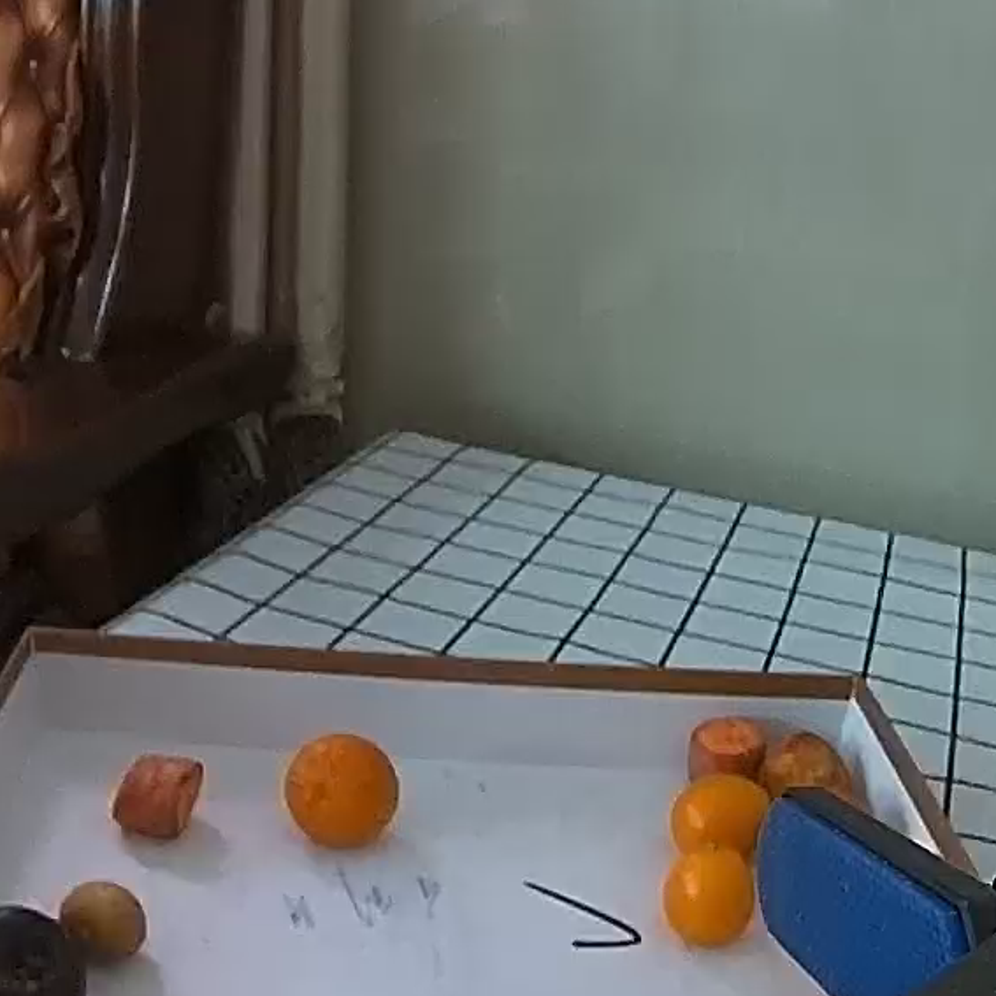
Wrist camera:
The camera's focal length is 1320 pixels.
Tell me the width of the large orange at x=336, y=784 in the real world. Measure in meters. Roughly 0.039 meters.
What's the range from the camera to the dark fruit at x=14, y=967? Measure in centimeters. Estimated at 35.1 centimeters.
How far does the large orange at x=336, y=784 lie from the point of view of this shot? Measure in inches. Close to 17.4 inches.
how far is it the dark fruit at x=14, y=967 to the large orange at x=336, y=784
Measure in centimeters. ~13.4 centimeters
